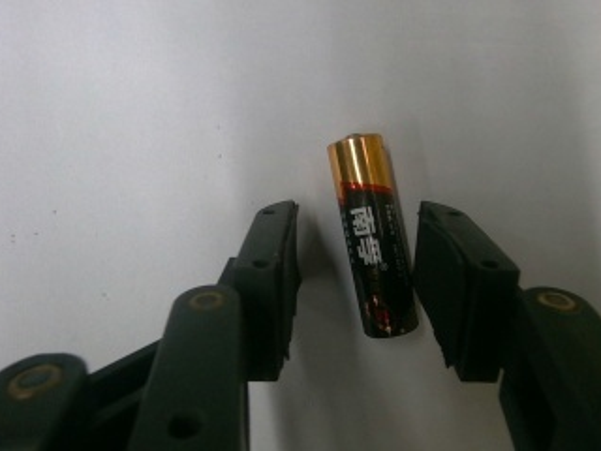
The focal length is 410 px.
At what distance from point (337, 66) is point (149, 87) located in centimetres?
5.1

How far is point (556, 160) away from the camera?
108 mm

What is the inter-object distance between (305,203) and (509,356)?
62 mm

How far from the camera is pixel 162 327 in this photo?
0.112 meters

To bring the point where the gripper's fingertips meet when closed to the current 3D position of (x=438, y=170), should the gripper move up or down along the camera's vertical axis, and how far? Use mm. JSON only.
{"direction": "up", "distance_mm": 22}

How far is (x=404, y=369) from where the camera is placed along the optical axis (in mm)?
110

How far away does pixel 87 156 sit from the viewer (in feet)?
0.367

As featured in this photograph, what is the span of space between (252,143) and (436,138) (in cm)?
5.0

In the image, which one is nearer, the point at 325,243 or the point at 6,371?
the point at 6,371

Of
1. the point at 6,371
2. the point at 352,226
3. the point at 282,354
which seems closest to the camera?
the point at 6,371

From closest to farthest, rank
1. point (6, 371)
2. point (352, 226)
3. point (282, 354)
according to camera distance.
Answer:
point (6, 371) < point (282, 354) < point (352, 226)

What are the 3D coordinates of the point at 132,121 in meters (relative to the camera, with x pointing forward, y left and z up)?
(0.111, 0.045, 0.028)

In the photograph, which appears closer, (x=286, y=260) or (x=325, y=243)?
(x=286, y=260)

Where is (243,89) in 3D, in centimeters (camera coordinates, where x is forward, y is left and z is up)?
(11.1, 1.5, 3.7)

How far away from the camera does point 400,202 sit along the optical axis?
0.110 meters

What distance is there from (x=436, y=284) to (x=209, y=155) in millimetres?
67

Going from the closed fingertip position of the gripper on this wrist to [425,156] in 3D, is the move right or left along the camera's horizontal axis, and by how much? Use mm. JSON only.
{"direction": "right", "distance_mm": 19}

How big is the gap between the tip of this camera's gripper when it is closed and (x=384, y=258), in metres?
0.016

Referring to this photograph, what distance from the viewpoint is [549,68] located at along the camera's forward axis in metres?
0.108

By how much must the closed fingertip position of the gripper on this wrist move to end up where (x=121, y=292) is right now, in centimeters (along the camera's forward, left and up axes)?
(0.1, 6.3, -1.1)

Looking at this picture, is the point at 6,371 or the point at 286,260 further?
the point at 286,260

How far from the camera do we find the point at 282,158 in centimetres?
11.0

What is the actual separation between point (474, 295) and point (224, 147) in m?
0.074

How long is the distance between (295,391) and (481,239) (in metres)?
0.066

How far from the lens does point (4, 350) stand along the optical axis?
0.113m

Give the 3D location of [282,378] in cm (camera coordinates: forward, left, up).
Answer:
(11.1, 0.5, -4.2)

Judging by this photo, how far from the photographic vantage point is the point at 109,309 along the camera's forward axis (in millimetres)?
112
